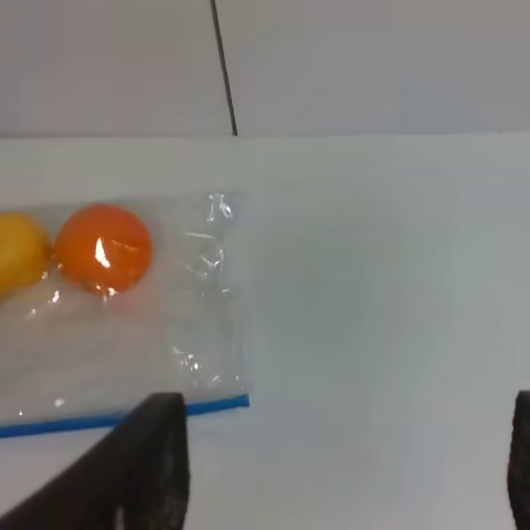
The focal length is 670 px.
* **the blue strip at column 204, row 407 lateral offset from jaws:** Left: 8.4 cm
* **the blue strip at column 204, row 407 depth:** 49.9 cm
